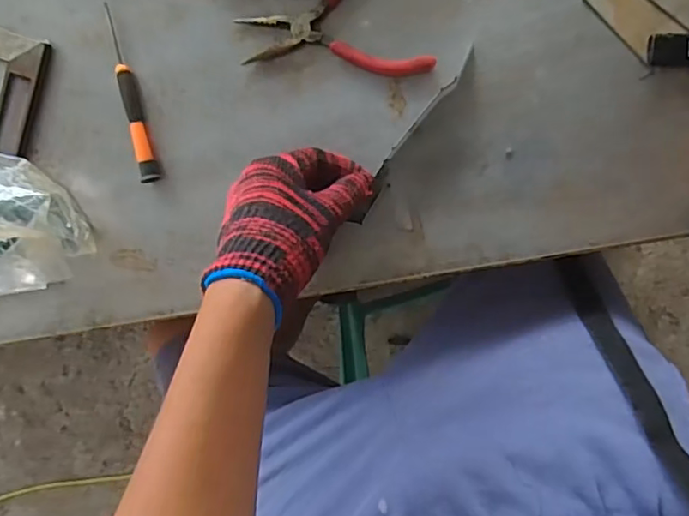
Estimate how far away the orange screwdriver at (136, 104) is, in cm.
46.3
